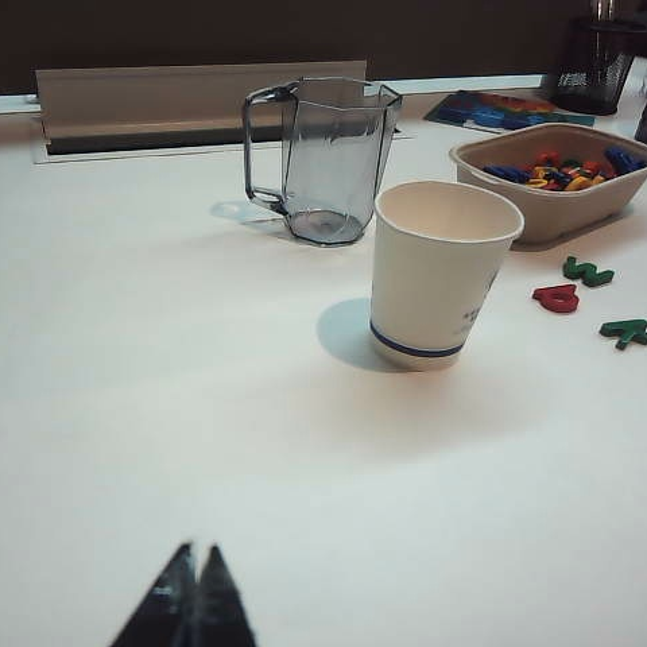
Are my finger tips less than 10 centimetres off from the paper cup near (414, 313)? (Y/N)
N

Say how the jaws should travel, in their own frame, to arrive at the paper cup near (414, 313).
8.8 centimetres right, 6.8 centimetres down, 21.4 centimetres forward

